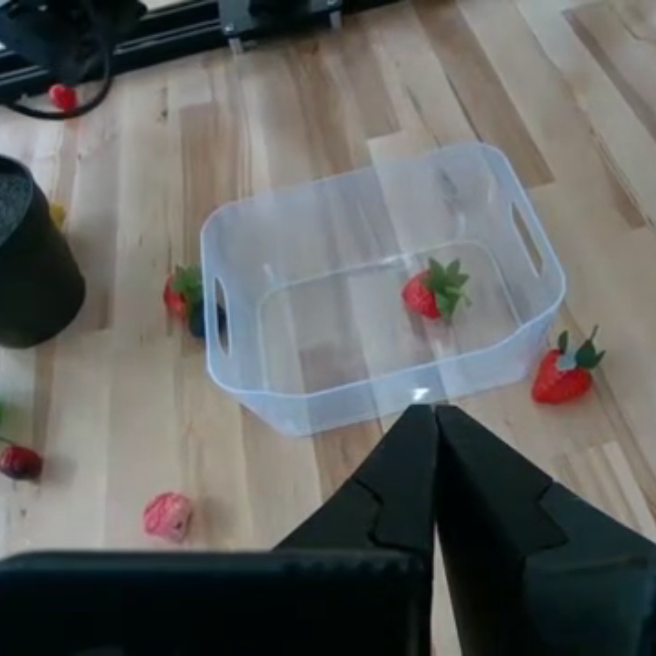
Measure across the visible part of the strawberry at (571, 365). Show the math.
Physical span ≈ 2.8 cm
Edge pixels: (546, 355), (591, 374)
Span in pixels = sqrt((591 - 546)^2 + (374 - 355)^2) = 49 px
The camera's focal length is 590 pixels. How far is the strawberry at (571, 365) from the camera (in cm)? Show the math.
Distance from the camera = focal length * physical span / span in pixels = 590 * 2.8 / 49 = 33.7 cm
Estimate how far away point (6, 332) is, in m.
0.407
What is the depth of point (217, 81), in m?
0.576
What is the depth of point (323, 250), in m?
0.442
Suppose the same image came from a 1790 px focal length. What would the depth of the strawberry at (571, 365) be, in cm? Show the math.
Distance from the camera = focal length * physical span / span in pixels = 1790 * 2.8 / 49 = 102.3 cm
